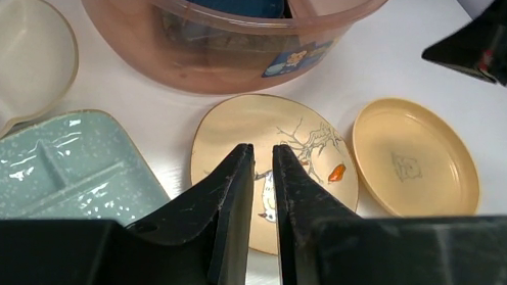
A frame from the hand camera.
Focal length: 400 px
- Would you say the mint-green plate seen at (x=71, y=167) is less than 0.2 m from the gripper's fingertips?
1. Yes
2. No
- 2
